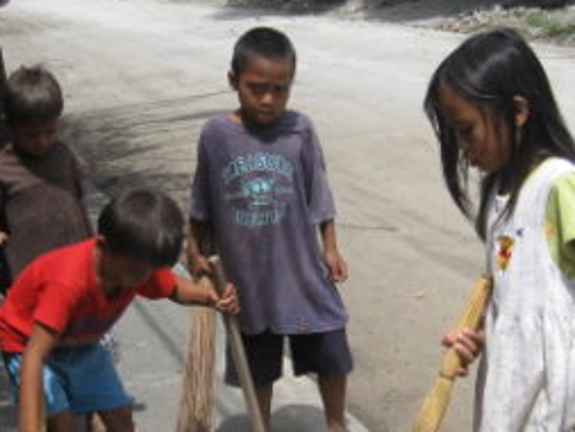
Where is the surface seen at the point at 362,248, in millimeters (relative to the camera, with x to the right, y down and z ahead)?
(426, 188, 7299)

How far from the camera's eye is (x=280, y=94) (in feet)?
12.9

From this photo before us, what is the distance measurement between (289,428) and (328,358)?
23.5 inches

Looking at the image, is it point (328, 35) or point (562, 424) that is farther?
point (328, 35)

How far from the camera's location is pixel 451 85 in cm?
273

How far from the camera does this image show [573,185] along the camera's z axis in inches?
103

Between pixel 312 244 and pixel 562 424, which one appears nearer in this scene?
pixel 562 424

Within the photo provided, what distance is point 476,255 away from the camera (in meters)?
7.01

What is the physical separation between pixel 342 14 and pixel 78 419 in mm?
18636

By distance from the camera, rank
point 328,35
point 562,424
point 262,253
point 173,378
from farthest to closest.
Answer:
1. point 328,35
2. point 173,378
3. point 262,253
4. point 562,424

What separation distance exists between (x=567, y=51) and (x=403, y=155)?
5880 mm

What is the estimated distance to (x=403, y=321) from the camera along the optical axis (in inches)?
237

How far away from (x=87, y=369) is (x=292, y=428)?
1.20 metres

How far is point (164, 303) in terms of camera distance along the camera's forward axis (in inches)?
244

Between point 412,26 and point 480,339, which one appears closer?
point 480,339

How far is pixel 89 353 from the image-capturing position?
3633mm

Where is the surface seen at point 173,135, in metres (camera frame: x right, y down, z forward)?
(-1.00, -0.71, 11.41)

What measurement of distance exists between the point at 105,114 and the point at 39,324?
9.79 m

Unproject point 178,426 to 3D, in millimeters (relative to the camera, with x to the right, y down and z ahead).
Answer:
(-363, 698, 4238)

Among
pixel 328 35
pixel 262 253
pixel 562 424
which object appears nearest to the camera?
pixel 562 424

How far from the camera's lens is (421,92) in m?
12.7

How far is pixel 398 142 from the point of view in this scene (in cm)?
1026

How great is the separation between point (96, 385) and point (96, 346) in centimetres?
11
